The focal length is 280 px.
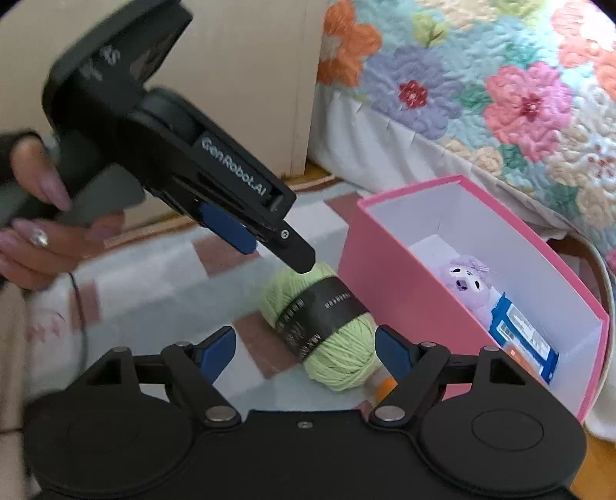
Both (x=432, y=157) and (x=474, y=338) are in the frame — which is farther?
(x=432, y=157)

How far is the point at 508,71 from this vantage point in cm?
26.4

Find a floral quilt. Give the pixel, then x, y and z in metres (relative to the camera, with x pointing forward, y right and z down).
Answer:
(481, 84), at (0.302, 0.264, -0.271)

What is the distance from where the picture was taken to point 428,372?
2.91 inches

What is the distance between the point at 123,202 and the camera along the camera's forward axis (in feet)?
0.379

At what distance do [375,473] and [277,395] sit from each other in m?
0.207

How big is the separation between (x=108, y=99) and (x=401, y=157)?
415 mm

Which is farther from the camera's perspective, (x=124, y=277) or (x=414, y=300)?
(x=124, y=277)

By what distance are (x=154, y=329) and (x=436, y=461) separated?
277mm

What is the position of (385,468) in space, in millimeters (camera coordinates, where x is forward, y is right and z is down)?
(42, 15, 37)

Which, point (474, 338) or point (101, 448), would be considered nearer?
point (101, 448)

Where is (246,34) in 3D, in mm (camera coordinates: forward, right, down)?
(248, -67, -271)

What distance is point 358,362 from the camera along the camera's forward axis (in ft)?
0.658

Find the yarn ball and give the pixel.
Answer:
[323, 323]

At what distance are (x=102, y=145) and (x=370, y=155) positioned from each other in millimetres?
408

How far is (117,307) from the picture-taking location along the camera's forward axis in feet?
0.861

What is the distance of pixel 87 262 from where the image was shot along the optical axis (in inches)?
11.59

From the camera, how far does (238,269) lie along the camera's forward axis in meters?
0.319

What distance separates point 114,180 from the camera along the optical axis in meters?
0.105

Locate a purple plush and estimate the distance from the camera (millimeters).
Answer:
(467, 284), 294 millimeters

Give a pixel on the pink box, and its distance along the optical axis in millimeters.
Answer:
[369, 277], 270 millimeters
